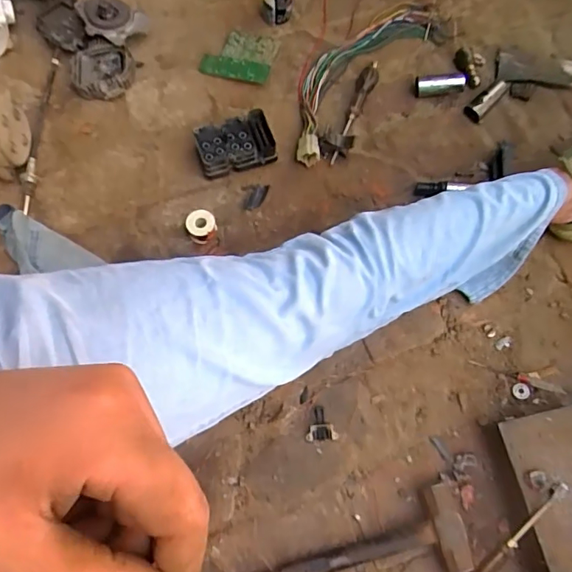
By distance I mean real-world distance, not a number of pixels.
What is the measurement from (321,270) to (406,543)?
14.22 inches

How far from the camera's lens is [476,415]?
2.261 feet

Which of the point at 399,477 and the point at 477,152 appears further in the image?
the point at 477,152

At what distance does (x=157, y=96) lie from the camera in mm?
879

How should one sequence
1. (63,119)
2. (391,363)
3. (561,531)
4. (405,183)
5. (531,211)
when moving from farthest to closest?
(63,119) > (405,183) > (391,363) > (531,211) > (561,531)

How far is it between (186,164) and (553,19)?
680 millimetres

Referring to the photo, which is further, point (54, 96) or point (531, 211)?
point (54, 96)

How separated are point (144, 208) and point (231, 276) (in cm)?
36.3

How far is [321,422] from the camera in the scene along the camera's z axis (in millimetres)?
681

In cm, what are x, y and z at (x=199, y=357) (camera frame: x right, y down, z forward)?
(-7.6, 6.3, 44.8)

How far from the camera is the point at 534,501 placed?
1.959 ft

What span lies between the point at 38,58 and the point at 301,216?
0.553 meters

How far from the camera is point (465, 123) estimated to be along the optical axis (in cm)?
81.6

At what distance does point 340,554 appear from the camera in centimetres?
61.9

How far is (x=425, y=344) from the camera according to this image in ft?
2.372

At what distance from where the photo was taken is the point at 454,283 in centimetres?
68.5

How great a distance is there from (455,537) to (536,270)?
389 millimetres

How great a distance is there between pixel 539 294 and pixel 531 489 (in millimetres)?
277

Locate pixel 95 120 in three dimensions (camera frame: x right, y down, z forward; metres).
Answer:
(-0.323, -0.281, 0.864)

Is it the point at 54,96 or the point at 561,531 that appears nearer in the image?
the point at 561,531

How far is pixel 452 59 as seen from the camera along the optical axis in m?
0.844

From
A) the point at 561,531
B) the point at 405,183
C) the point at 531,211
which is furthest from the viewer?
the point at 405,183

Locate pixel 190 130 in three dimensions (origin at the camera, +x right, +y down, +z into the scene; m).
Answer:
(-0.159, -0.260, 0.849)
